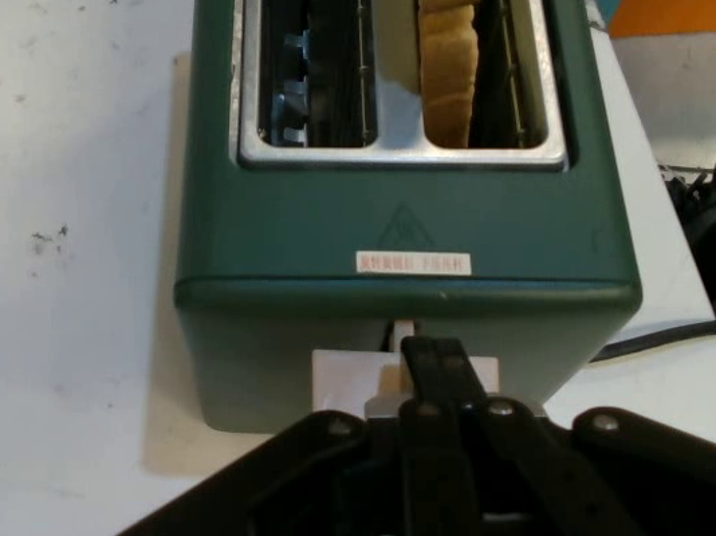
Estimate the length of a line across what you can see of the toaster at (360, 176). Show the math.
True size ~ 12.1 cm
Endpoints: (185, 176), (617, 176)
Apparent size = 617 - 185 = 432 px
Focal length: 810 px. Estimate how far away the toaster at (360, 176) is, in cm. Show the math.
Distance from the camera = focal length * true size / apparent size = 810 * 12.1 / 432 = 22.7 cm
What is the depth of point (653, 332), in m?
0.37
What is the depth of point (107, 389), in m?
0.36
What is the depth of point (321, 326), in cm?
22.1
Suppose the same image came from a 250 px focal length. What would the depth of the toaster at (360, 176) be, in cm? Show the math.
Distance from the camera = focal length * true size / apparent size = 250 * 12.1 / 432 = 7.0 cm
